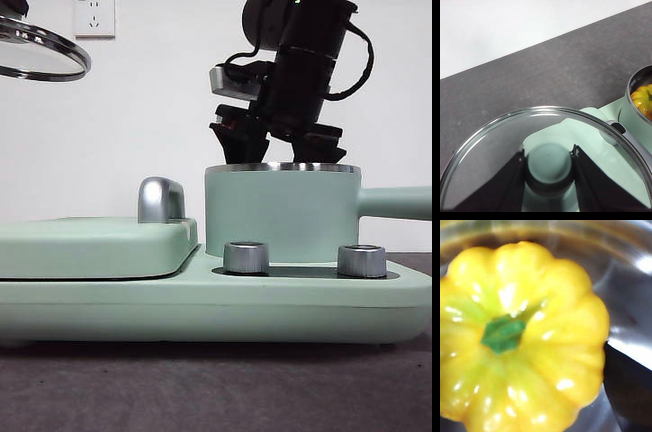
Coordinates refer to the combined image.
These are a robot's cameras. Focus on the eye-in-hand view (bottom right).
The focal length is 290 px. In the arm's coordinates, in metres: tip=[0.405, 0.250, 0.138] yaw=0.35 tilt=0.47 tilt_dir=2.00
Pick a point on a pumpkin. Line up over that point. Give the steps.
Pumpkin: pixel (510, 338)
Spot straight below the gripper: (510, 353)
Offset right in the picture ≈ 0.000 m
Offset up in the picture ≈ 0.008 m
Picture right, in the arm's axes = (cos(yaw), sin(yaw)) = (cos(0.35), sin(0.35)) = (0.939, 0.343)
Picture up, in the arm's axes = (-sin(yaw), cos(yaw)) = (-0.343, 0.939)
Move = offset right × picture right + offset up × picture up = 0.000 × (0.939, 0.343) + 0.008 × (-0.343, 0.939) = (-0.003, 0.008) m
Goal = tip + move = (0.405, 0.250) + (-0.003, 0.008) = (0.402, 0.258) m
Distance to move = √((-0.003)² + 0.008²) = 0.009 m
Lined up to begin with (within 0.02 m)? 0.009 < 0.02, so yes
